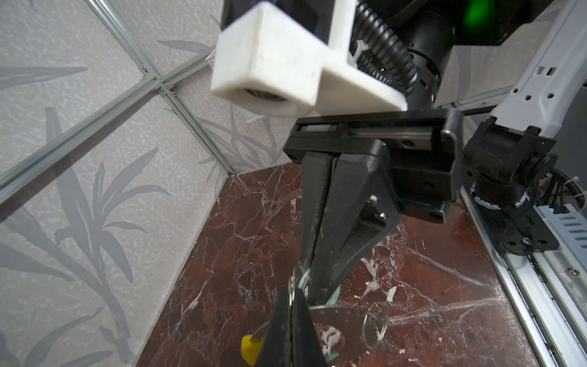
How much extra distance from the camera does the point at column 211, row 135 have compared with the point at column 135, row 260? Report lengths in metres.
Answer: 0.261 metres
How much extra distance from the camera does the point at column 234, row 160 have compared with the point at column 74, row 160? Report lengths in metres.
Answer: 0.405 metres
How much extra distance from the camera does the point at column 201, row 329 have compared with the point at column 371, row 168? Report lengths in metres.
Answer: 0.354 metres
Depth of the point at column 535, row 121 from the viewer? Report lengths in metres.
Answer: 0.260 metres
